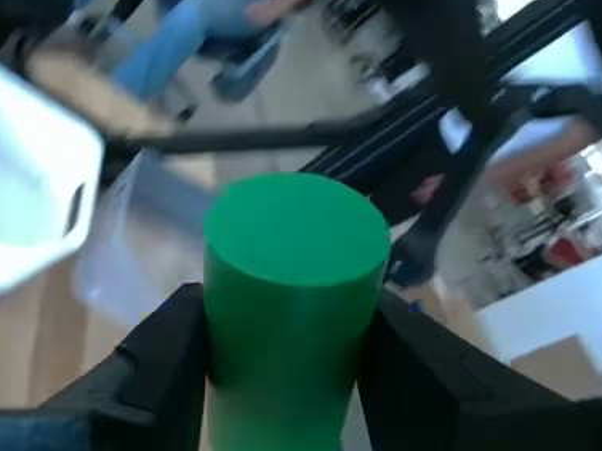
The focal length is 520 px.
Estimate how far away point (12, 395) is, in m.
0.365
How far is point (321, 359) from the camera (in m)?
0.085
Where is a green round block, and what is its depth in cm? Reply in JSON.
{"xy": [288, 327], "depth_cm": 8.0}
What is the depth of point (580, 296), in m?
3.072
